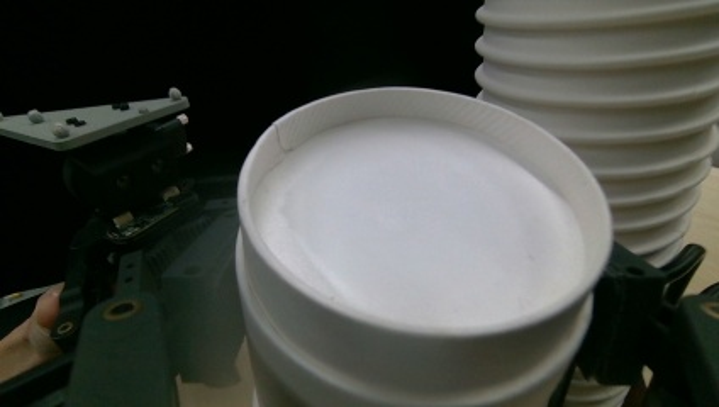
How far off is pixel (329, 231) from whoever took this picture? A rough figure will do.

75 mm

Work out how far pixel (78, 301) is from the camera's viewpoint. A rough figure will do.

152 mm

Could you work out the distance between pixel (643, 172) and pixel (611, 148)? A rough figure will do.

14 mm

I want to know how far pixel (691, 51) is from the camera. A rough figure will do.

106 mm

